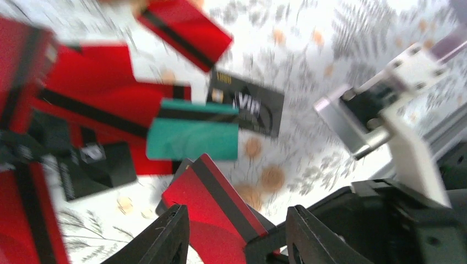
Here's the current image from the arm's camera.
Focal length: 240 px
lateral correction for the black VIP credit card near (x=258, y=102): Right.
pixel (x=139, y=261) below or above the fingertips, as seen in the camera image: Below.
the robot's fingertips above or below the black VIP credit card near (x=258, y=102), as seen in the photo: Below.
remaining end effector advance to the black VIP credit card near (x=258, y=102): 6.8 inches.
